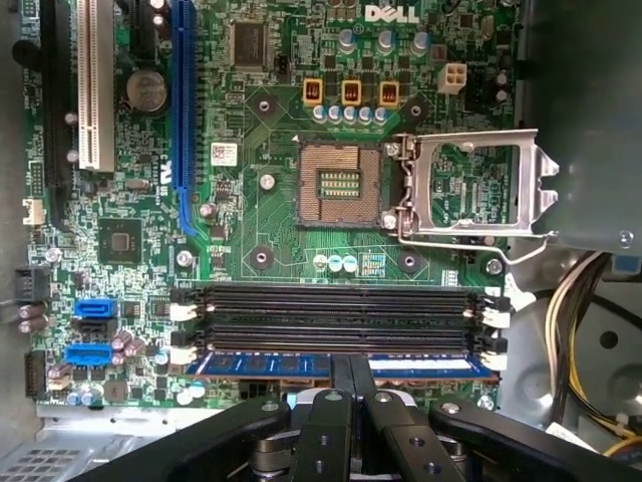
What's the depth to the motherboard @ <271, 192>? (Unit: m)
0.198
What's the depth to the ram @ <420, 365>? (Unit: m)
0.180
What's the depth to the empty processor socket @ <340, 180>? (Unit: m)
0.197
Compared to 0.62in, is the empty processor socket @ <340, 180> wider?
Yes.
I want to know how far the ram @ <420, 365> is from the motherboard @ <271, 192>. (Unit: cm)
10.9
